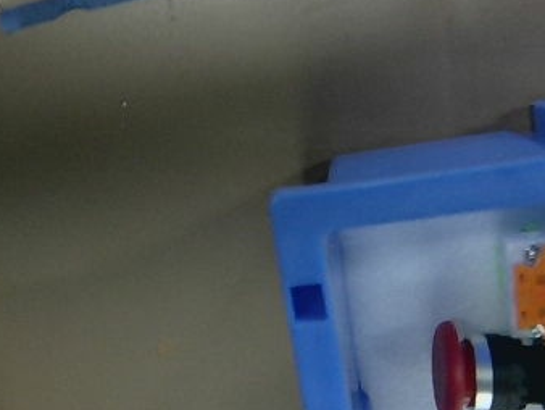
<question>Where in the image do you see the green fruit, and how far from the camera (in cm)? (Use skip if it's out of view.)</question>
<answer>skip</answer>
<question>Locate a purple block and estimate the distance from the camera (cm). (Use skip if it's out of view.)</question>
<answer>skip</answer>
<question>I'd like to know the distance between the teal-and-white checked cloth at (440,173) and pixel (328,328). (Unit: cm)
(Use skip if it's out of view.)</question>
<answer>skip</answer>
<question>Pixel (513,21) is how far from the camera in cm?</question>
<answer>About 30.8 cm.</answer>
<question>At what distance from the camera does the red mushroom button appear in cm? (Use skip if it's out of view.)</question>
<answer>About 27.2 cm.</answer>
